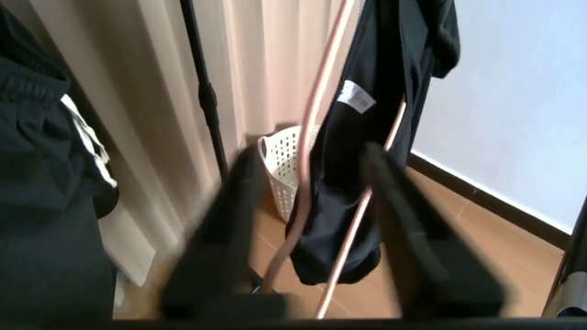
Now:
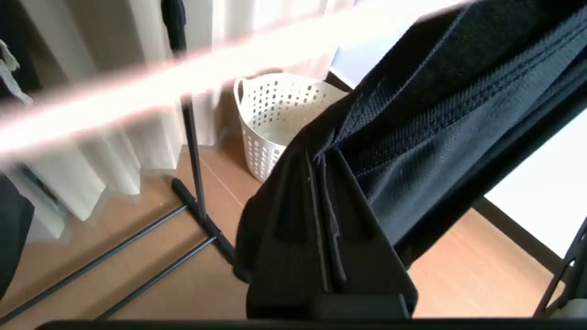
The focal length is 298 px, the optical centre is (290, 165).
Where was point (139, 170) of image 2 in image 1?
[183, 232]
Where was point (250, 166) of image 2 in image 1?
[282, 214]
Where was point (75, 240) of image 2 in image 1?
[134, 306]
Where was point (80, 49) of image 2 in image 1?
[133, 138]
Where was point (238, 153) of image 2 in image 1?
[270, 205]
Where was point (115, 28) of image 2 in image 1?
[158, 117]
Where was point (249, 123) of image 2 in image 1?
[275, 174]
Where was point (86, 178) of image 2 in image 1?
[140, 246]
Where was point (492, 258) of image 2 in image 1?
[543, 270]
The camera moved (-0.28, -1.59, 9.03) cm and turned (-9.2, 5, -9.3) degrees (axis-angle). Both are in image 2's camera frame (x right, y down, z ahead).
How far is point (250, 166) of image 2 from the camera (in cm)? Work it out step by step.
Same point in image 1: (282, 214)
Lens distortion: small
Corrected for the turn = (282, 214) rotated by (9.2, -5, 9.3) degrees = (252, 162)
Disparity in y = 162 - 166 = -4 px, too small to triangulate
Depth ~ 117.8 cm
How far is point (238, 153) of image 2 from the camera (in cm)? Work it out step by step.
Same point in image 1: (270, 205)
Lens distortion: small
Corrected for the turn = (270, 205) rotated by (9.2, -5, 9.3) degrees = (242, 151)
Disparity in x = 242 - 238 = 4 px, too small to triangulate
Depth ~ 129.4 cm
